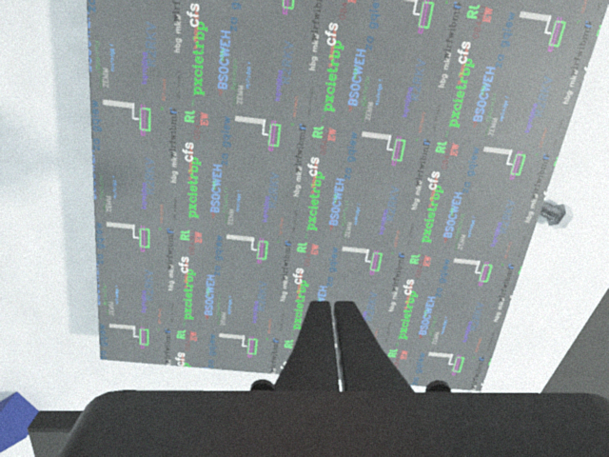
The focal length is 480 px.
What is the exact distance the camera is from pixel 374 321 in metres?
0.259

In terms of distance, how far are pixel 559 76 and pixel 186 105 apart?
0.167m

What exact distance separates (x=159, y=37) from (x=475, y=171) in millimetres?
155

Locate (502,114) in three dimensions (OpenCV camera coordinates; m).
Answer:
(0.091, -0.052, 0.220)

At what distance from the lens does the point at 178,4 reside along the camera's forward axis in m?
0.199

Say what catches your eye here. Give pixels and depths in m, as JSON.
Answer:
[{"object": "bolt", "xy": [557, 214], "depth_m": 0.257}, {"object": "box", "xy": [324, 171], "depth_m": 0.227}, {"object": "block", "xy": [14, 420], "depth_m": 0.289}]

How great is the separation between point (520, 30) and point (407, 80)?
5.2 centimetres

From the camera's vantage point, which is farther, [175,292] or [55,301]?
[55,301]

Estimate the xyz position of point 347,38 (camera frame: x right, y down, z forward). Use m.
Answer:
(0.019, -0.081, 0.206)

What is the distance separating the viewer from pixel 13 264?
0.269 meters

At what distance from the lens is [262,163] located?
0.738 feet

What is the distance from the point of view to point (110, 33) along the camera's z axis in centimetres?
20.2

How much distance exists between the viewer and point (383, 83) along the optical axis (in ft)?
0.699

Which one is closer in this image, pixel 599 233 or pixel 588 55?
pixel 588 55

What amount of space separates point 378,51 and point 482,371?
186 millimetres

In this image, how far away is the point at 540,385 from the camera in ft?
1.024

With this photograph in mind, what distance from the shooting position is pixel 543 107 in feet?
0.719

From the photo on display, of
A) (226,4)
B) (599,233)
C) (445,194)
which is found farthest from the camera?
(599,233)
